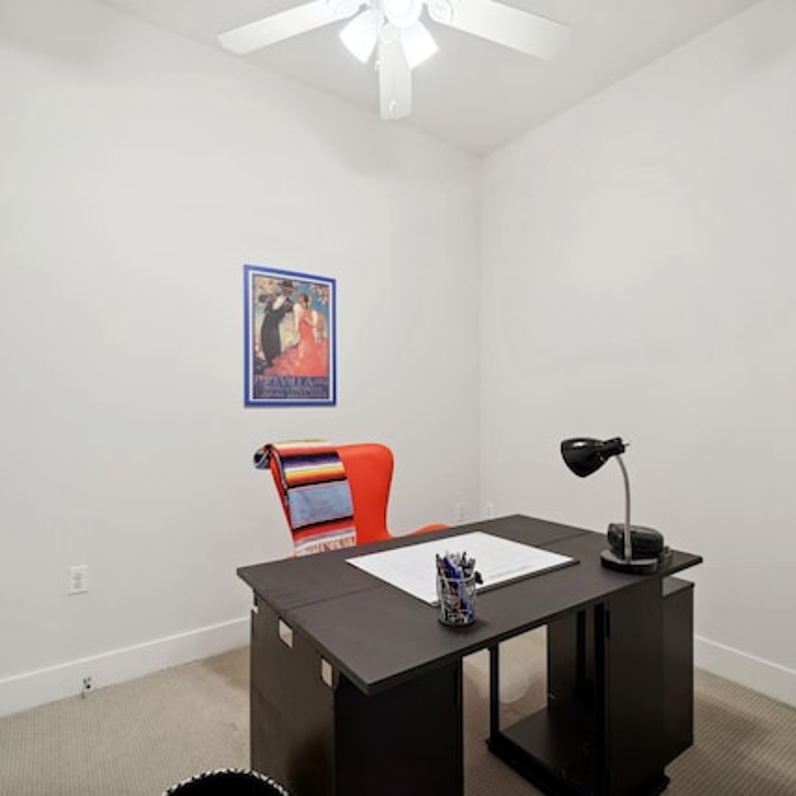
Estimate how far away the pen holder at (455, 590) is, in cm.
116.2
